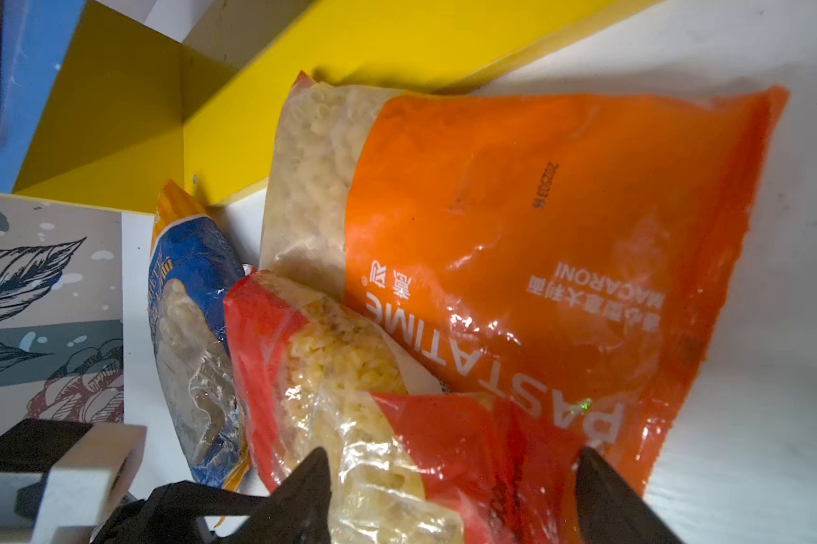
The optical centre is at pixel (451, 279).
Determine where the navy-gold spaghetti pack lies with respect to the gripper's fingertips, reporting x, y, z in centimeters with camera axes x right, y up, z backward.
(-23.0, 5.9, -19.4)

